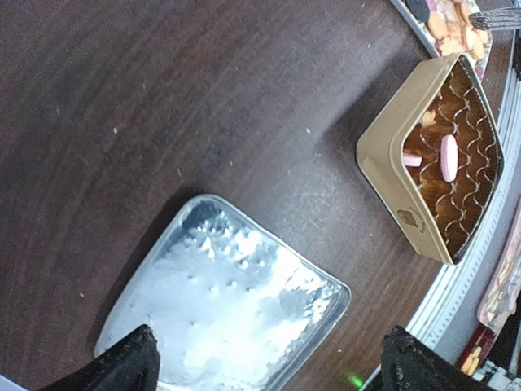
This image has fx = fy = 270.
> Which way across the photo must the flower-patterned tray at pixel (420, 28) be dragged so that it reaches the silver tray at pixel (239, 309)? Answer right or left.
Left.
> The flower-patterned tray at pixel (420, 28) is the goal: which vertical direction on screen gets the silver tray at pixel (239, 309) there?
Up.
